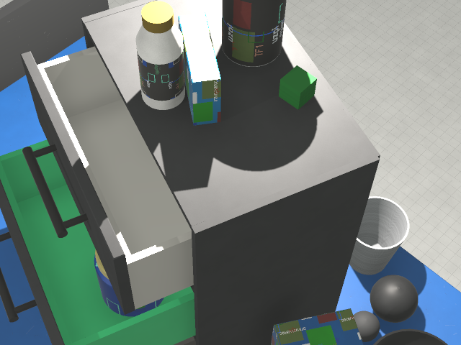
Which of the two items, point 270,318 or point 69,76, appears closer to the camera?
point 69,76

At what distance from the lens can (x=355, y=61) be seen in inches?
103.48

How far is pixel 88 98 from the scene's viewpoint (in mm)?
989

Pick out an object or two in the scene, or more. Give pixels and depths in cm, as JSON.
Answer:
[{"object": "ball", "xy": [366, 325], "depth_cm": 110.7}, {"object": "cup", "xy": [379, 233], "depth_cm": 120.8}]

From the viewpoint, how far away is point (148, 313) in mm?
893

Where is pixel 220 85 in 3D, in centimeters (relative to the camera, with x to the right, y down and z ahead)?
(-1.0, -8.5, 78.6)

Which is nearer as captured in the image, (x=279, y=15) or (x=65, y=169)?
(x=279, y=15)

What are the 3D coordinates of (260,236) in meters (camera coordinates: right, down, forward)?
(0.030, 0.066, 0.824)

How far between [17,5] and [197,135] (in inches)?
24.12

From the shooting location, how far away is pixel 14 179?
41.14 inches

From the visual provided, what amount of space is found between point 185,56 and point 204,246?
191 mm

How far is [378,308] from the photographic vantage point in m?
1.121

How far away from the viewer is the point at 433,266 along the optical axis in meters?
2.204

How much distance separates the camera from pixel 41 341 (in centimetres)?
112.8

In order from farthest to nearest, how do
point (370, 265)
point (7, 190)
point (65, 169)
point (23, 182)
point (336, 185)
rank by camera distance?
point (370, 265), point (23, 182), point (7, 190), point (65, 169), point (336, 185)

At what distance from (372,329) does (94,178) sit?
48.0 centimetres

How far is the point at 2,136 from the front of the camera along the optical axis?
1.331 metres

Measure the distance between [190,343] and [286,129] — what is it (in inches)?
13.24
